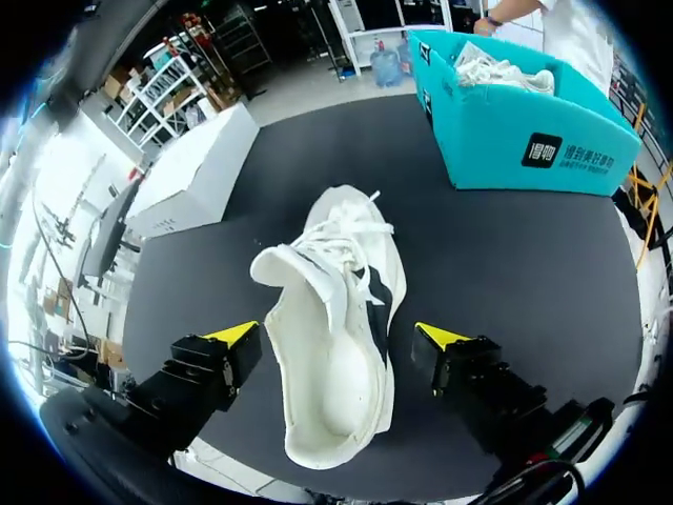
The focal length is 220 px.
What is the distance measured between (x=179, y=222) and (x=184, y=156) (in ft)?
0.508

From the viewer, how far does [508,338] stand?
0.178 meters

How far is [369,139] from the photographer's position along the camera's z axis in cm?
36.2

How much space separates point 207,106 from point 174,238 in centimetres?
323.6

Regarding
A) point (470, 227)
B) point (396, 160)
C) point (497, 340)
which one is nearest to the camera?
point (497, 340)

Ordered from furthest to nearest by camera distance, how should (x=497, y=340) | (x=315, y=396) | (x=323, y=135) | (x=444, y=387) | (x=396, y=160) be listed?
(x=323, y=135) → (x=396, y=160) → (x=497, y=340) → (x=315, y=396) → (x=444, y=387)

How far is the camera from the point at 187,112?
8.404 feet

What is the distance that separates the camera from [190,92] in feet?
7.325

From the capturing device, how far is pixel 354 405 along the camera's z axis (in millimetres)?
145

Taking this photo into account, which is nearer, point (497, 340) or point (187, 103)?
point (497, 340)

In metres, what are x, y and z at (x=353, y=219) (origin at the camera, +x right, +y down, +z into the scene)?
(0.015, -0.028, 0.216)

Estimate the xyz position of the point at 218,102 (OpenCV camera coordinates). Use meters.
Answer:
(-1.706, -2.074, 2.324)

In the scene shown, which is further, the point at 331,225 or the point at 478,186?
the point at 478,186

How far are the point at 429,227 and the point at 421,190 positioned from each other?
60 mm

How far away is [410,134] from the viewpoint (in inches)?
13.43

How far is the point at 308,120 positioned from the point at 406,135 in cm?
23.9

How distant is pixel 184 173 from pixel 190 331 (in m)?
0.298

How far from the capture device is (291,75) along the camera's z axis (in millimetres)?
2782

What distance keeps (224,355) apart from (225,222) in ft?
1.208

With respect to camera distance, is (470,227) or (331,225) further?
(470,227)

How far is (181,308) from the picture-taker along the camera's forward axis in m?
0.335

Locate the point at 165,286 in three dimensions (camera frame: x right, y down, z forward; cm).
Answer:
(-38.1, 8.5, 37.8)

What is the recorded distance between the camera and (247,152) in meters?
0.465
